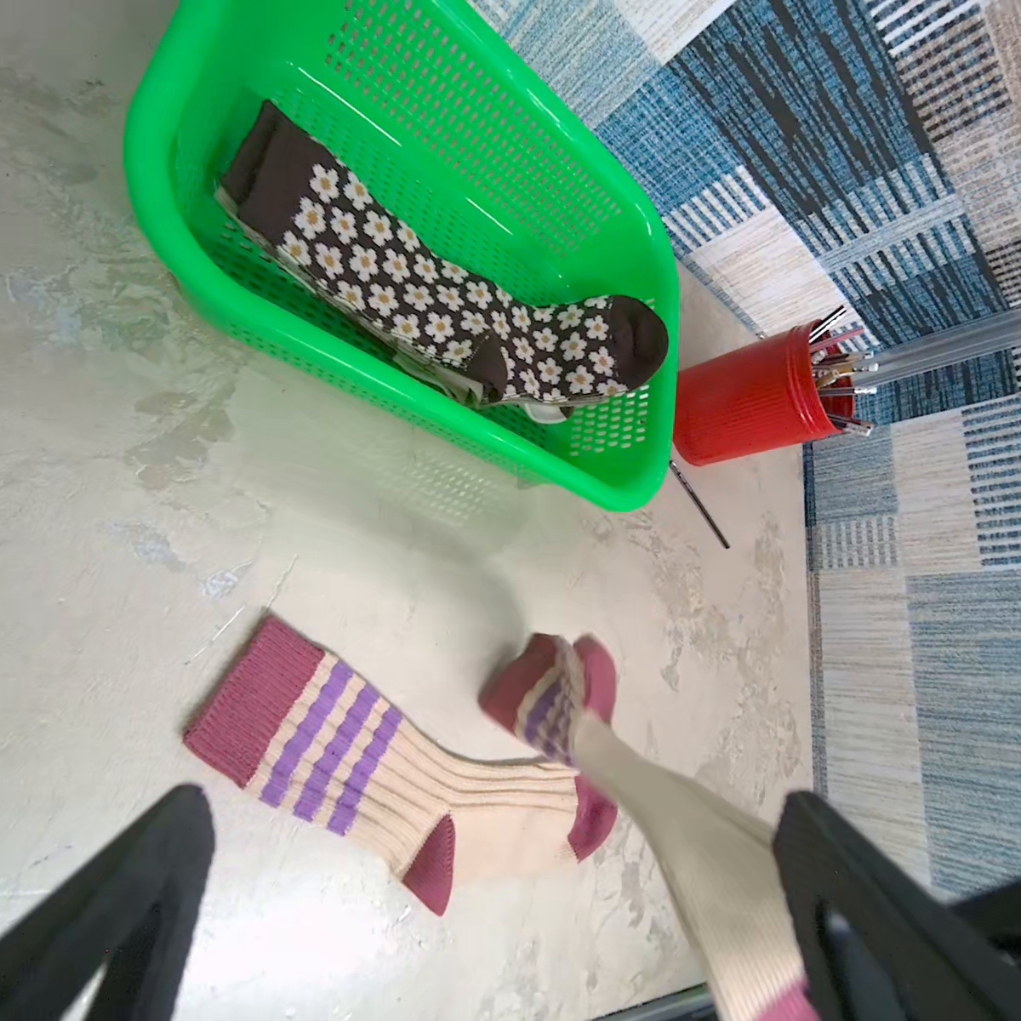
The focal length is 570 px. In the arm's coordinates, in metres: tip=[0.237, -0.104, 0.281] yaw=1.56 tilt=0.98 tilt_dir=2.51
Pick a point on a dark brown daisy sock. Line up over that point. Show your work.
Dark brown daisy sock: pixel (428, 292)
Spot straight below the gripper: (170, 718)
Offset right in the image: about 0.108 m
Offset up in the image: about 0.250 m
Image right, in the arm's axes = (cos(yaw), sin(yaw)) = (cos(1.56), sin(1.56)) = (0.011, 1.000)
Image up, in the arm's axes = (-sin(yaw), cos(yaw)) = (-1.000, 0.011)
Move = offset right * image right + offset up * image up = 0.108 * (0.011, 1.000) + 0.250 * (-1.000, 0.011) = (-0.249, 0.111) m
New position = tip + move = (0.237, -0.104) + (-0.249, 0.111) = (-0.012, 0.007) m
Length of the move = sqrt((-0.249)^2 + 0.111^2) = 0.273 m
Already lined up (within 0.02 m)? 0.273 >= 0.02, so no
